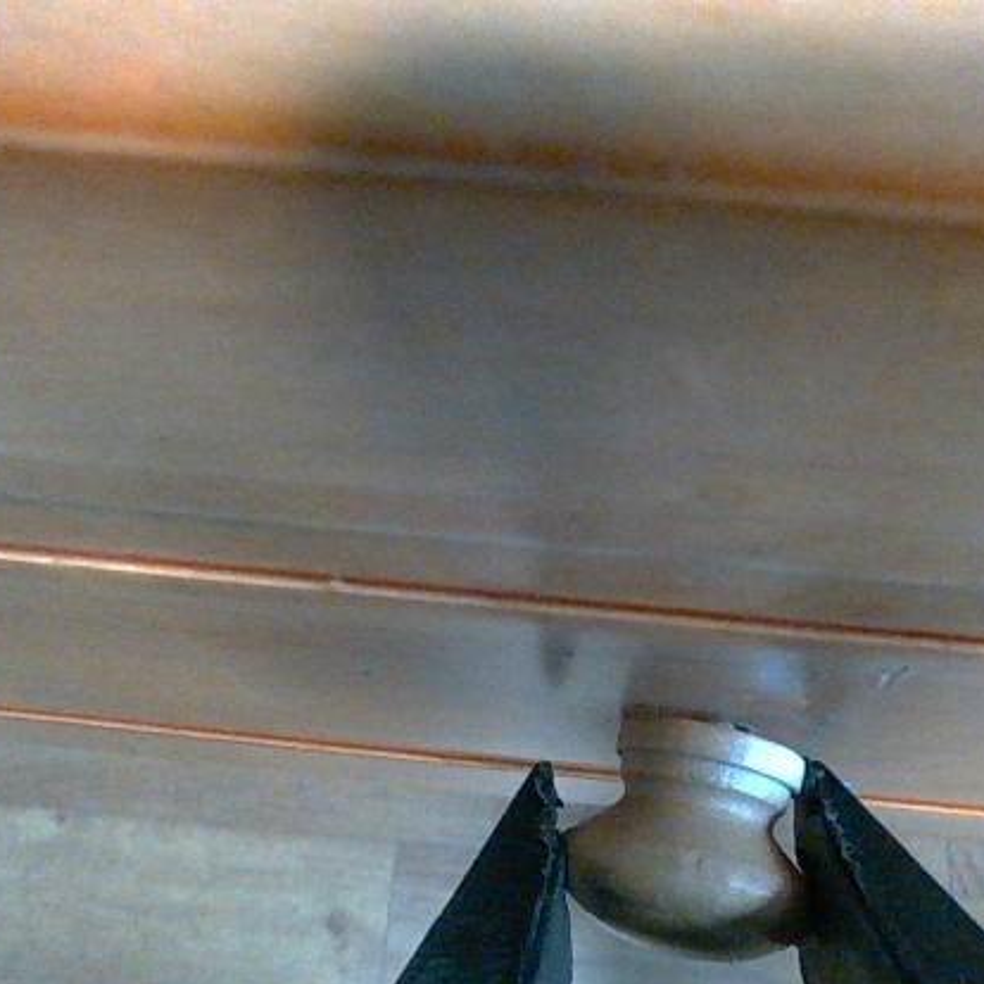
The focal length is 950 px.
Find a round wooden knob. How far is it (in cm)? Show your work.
Position in the image: (680, 866)
Edge pixels: (685, 716), (685, 954)
Size in pixels = 954 − 716 = 238 px
Physical size ≈ 2.1 cm
Depth = focal length × physical size / size in pixels = 950 × 2.1 / 238 = 8.4 cm
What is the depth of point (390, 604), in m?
0.070
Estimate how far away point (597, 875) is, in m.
0.085
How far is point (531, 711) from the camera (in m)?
0.093
